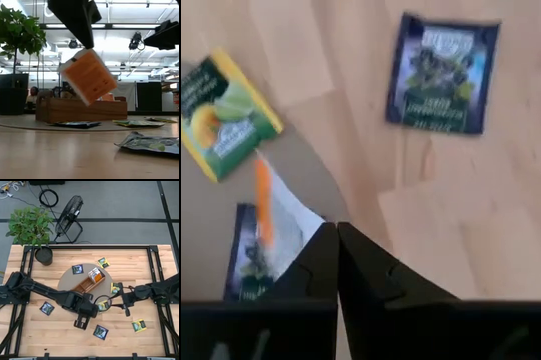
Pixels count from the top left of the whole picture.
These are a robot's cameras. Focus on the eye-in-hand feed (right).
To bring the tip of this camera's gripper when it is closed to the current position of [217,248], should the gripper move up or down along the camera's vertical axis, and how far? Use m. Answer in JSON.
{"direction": "down", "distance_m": 0.029}

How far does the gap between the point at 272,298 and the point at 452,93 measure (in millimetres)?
204

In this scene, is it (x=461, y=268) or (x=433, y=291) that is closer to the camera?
(x=433, y=291)

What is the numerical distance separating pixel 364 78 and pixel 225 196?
0.423ft

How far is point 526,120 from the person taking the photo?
237 millimetres

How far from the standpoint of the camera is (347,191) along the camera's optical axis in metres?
0.227

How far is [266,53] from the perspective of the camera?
0.225 meters

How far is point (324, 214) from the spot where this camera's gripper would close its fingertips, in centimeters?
11.6

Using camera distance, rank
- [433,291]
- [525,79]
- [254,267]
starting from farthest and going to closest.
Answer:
[525,79] → [254,267] → [433,291]

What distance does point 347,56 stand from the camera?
229 mm

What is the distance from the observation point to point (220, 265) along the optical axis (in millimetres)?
219

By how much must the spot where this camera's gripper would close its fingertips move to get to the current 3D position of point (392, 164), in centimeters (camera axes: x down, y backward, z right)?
(-3.1, -12.0, 2.9)

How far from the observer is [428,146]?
0.760 ft

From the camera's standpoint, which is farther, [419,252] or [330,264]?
[419,252]

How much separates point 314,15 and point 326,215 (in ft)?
0.466

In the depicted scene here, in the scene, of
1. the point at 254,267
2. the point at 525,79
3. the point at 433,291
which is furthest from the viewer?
the point at 525,79

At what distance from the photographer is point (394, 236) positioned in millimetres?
229

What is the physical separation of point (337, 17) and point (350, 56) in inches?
1.16

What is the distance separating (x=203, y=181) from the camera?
0.219m

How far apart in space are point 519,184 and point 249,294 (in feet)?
0.651

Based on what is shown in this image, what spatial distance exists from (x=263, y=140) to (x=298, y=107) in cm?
3.4

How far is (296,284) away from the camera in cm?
6.4

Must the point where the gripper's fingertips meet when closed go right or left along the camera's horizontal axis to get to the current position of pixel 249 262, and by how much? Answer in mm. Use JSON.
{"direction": "left", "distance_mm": 70}

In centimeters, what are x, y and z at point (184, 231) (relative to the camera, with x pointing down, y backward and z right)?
(3.8, -21.7, -12.8)

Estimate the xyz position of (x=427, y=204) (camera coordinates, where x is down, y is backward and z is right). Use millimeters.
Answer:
(17, -231, 44)

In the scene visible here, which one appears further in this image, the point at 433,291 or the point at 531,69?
the point at 531,69

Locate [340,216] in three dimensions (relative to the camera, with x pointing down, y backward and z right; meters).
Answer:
(0.025, -0.225, -0.015)
